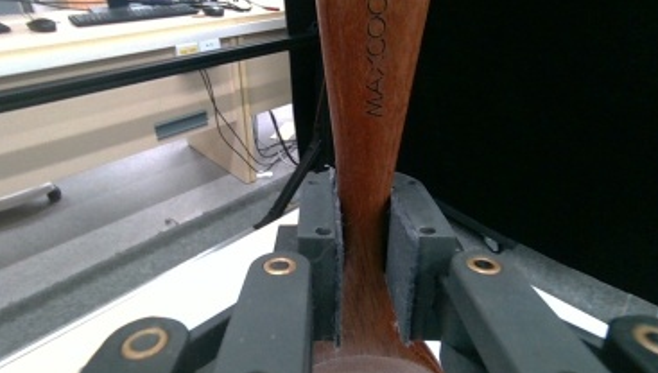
Input: Is pixel (210, 230) nearer to the camera than the long handle located at (373, 83), or the other way round?
[a] the long handle located at (373, 83)
[b] pixel (210, 230)
Output: [a] the long handle located at (373, 83)
Input: Is pixel (255, 162) nearer to the camera than pixel (438, 135), or the other way round?
[a] pixel (255, 162)
[b] pixel (438, 135)
Output: [b] pixel (438, 135)
Input: Is pixel (502, 34) nearer to the camera than pixel (501, 298), or the other way round?
[a] pixel (502, 34)
[b] pixel (501, 298)
Output: [b] pixel (501, 298)
Input: Is pixel (228, 142) nearer to the camera than pixel (549, 13), or the other way round?
[a] pixel (228, 142)
[b] pixel (549, 13)
Output: [b] pixel (549, 13)
Input: how far is it the long handle located at (373, 83) to pixel (255, 162)
[a] 176 centimetres
[b] 347 centimetres
Output: [a] 176 centimetres
